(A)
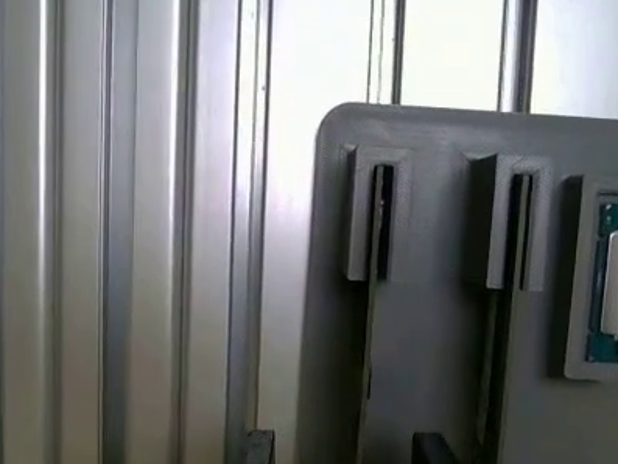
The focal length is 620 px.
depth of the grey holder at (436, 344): 0.183 meters.
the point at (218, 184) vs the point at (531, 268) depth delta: 0.026 meters.
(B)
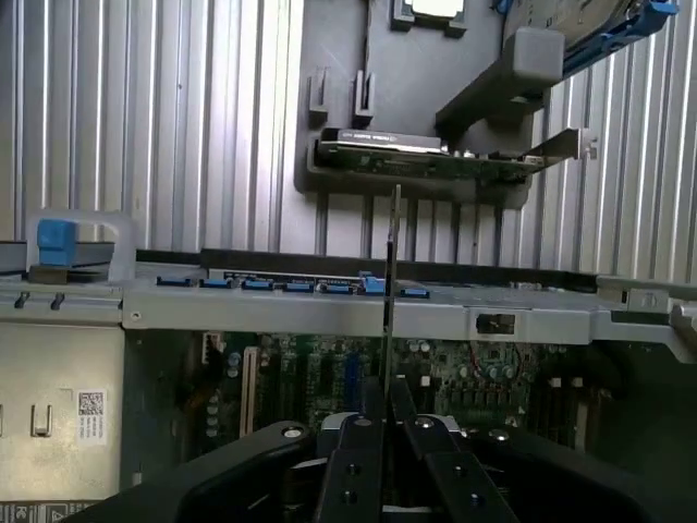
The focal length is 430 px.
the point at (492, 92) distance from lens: 0.272 meters.
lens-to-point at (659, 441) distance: 0.298 meters.
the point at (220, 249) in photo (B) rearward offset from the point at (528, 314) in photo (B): 0.134 meters.
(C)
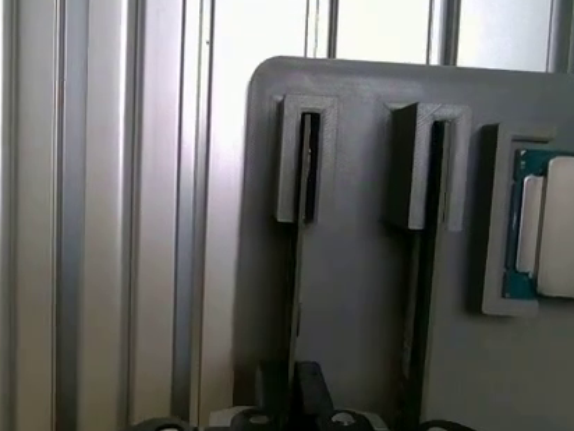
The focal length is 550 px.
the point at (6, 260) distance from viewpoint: 0.174 meters.
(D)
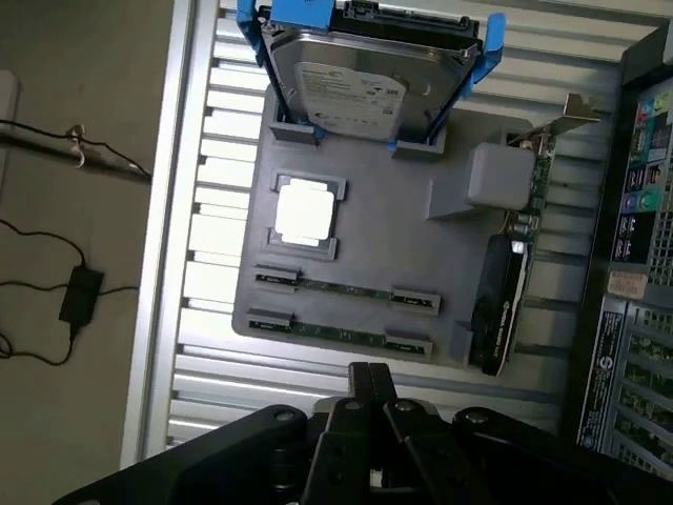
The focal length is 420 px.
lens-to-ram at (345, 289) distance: 0.334 meters.
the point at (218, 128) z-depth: 0.342 meters.
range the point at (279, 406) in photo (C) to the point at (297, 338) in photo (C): 0.057 meters.
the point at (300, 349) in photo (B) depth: 0.349 meters.
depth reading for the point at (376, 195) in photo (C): 0.178 meters.
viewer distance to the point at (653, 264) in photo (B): 0.404 meters.
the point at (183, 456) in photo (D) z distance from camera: 0.084 meters.
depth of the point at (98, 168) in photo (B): 0.337 meters.
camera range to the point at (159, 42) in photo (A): 0.185 meters.
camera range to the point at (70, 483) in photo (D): 1.221 meters.
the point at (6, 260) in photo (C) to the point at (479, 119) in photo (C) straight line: 0.160 meters.
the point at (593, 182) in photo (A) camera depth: 0.174 meters.
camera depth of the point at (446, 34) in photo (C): 0.184 meters.
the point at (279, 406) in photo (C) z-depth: 0.121 meters.
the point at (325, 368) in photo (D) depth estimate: 0.347 meters.
